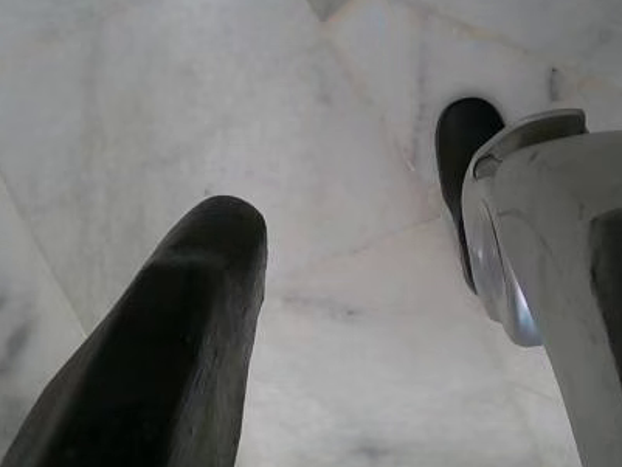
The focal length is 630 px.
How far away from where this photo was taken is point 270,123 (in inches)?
23.95

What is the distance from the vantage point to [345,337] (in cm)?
64.3

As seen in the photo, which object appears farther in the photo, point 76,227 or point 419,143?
point 76,227

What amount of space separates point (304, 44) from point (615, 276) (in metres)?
0.529

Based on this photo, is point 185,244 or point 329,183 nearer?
point 185,244

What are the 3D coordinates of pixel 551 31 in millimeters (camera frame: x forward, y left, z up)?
(544, -218, 184)

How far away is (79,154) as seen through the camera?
648 millimetres

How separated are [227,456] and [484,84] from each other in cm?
53.5

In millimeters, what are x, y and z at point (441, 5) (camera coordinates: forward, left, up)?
(556, -118, 209)

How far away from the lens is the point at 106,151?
644 mm

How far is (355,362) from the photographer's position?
25.45 inches

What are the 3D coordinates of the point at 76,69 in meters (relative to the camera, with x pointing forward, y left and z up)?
(0.627, 0.225, 0.160)

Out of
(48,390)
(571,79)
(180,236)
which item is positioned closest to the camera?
(48,390)

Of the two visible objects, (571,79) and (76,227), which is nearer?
(571,79)

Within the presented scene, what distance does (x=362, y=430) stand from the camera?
26.02 inches

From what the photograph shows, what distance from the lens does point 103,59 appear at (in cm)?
62.2

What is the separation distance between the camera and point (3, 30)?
627 mm

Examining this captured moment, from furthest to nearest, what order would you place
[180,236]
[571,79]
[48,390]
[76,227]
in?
[76,227], [571,79], [180,236], [48,390]

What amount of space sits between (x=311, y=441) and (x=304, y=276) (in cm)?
17.7

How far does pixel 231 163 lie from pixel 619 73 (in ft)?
1.233

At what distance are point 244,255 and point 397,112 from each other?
0.516 m

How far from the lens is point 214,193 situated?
2.083 feet

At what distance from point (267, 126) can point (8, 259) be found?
0.999 ft
